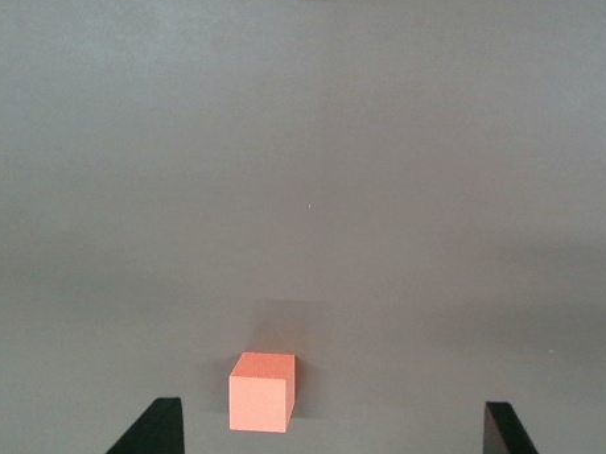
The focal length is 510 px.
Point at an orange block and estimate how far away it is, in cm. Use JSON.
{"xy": [260, 384], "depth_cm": 53.0}
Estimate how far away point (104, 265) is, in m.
0.565
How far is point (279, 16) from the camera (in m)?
0.508
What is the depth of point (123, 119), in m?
0.530
